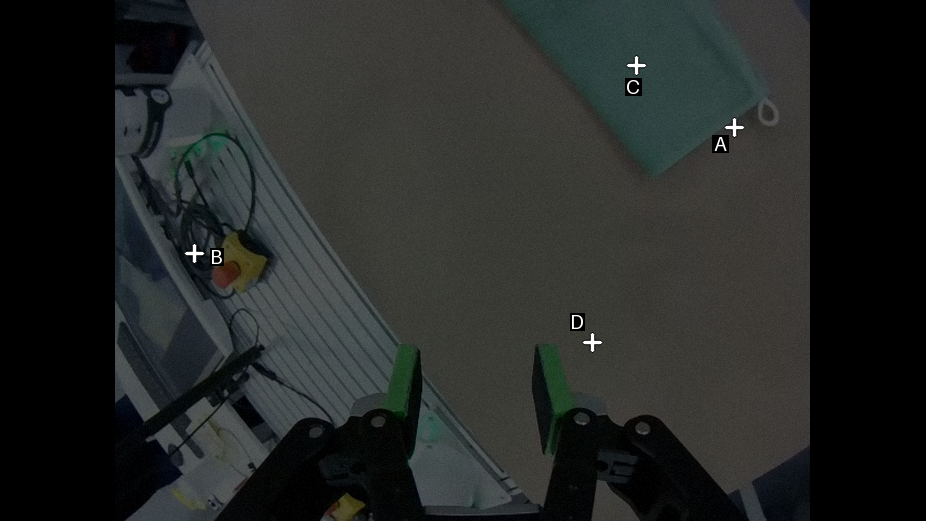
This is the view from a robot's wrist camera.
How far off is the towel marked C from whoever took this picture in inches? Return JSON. {"answer_in": 12.0}
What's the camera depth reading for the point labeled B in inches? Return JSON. {"answer_in": 26.6}
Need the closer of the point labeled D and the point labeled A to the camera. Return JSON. {"answer": "point labeled A"}
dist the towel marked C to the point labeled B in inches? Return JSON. {"answer_in": 32.1}
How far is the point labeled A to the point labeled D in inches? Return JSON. {"answer_in": 10.3}
